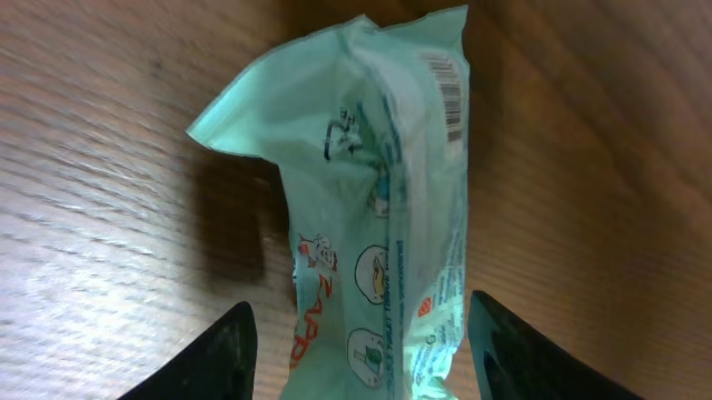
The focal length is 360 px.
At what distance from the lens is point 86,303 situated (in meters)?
0.10

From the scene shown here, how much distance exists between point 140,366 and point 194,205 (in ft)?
0.17

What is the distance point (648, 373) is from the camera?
19.7 cm

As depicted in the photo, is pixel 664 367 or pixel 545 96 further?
pixel 664 367

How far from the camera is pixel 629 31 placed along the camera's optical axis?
138mm

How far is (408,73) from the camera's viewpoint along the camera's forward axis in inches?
2.98

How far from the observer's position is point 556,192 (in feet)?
0.47

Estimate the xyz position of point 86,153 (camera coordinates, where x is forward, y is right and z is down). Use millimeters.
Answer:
(88, -66, -11)

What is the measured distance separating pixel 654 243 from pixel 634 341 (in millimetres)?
54

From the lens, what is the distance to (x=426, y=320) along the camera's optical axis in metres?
0.09

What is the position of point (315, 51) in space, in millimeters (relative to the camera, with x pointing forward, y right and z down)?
(80, -8, -33)

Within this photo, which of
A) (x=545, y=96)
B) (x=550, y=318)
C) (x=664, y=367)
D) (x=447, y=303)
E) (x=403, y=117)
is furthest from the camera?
(x=664, y=367)

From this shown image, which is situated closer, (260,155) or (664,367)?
(260,155)

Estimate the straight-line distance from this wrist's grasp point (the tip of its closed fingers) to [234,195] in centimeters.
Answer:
5.0

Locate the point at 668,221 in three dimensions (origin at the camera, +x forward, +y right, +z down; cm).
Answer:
(17.3, 15.3, 1.1)

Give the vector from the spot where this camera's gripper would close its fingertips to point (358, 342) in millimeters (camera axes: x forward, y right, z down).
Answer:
(-12, 2, -1)

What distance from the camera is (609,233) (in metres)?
0.16

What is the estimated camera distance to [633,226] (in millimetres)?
165

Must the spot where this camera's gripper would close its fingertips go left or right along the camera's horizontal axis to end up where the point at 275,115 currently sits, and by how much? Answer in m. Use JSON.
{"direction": "left", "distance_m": 0.018}

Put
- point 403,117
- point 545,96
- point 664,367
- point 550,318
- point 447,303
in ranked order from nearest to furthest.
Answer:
1. point 403,117
2. point 447,303
3. point 545,96
4. point 550,318
5. point 664,367

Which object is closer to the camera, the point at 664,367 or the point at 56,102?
the point at 56,102

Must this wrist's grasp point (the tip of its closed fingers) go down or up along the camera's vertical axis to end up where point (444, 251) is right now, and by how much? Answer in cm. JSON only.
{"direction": "up", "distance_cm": 2.2}

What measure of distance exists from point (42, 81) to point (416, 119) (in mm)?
85

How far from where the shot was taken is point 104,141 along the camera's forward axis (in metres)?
0.09

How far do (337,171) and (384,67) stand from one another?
2.4cm

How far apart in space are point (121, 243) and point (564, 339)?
0.18 meters

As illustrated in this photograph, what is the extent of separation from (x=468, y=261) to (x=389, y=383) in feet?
0.23
